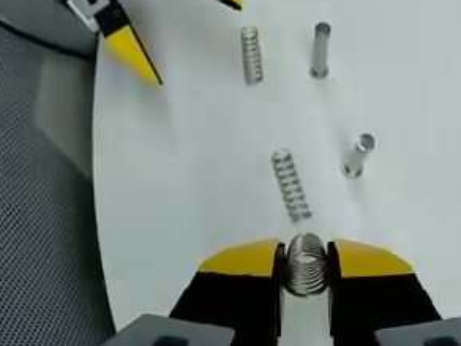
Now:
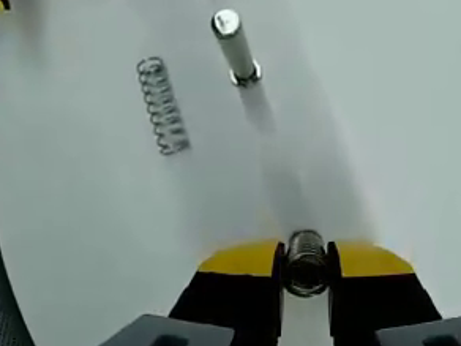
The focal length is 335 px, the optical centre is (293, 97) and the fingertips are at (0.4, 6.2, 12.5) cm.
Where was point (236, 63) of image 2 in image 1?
[349, 160]
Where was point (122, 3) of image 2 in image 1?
[249, 98]
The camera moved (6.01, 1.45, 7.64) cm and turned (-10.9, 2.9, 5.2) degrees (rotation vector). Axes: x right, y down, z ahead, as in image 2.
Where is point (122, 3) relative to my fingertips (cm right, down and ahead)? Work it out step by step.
Same point in image 1: (249, 98)
Lens distortion: too large to triangulate
Depth by eye ≈ 19.4 cm
Right of the camera ≈ -11.3 cm
Down from the camera ≈ -6.2 cm
Offset = (right, down, depth) - fingertips = (-11.3, -6.2, 19.4) - (0.4, 6.2, 12.5) = (-11.7, -12.4, 6.9) cm
If I closed now, would that point be between the fingertips? no
